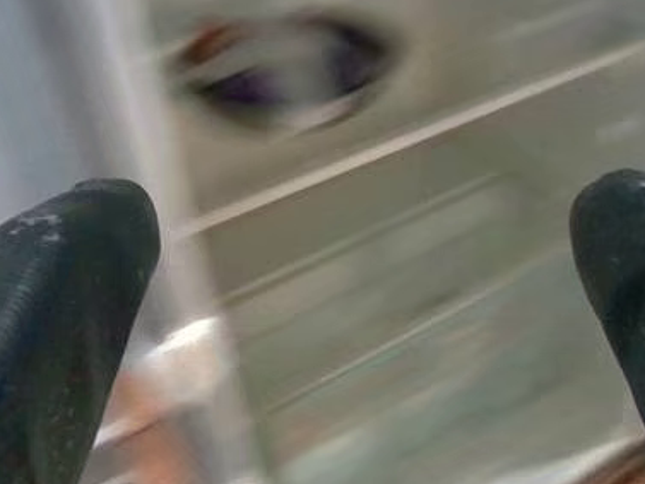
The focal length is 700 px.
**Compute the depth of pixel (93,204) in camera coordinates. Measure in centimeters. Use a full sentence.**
The estimated depth of pixel (93,204) from the camera is 8.3 cm.

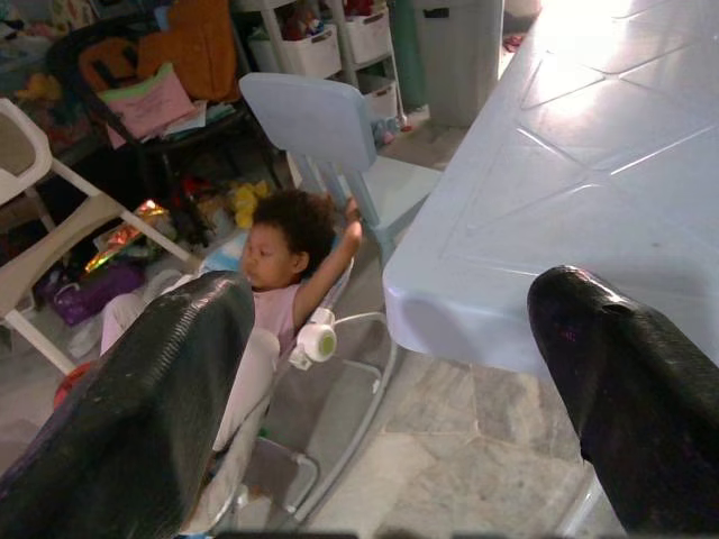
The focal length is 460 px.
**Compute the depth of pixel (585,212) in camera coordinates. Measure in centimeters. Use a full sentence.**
The estimated depth of pixel (585,212) from the camera is 24.3 cm.

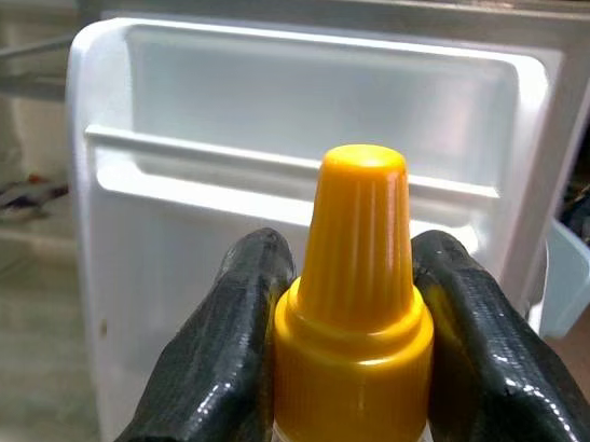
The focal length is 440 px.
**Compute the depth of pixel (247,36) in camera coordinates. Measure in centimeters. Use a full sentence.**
The estimated depth of pixel (247,36) from the camera is 35.5 cm.

